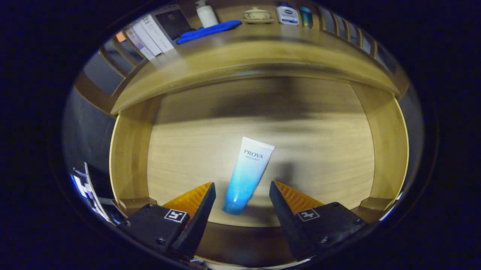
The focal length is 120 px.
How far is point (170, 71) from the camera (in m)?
0.107
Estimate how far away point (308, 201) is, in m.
0.084
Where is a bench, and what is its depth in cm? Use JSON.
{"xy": [255, 56], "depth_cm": 8.9}
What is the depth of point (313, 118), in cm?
17.7
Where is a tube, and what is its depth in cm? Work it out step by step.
Position in the image: (246, 174)
Edge pixels: (231, 173), (259, 182)
Apparent size = √((259 - 231)² + (182 - 173)²) = 29 px
Real size ≈ 4.1 cm
Depth = focal length · real size / apparent size = 120 · 4.1 / 29 = 17.0 cm
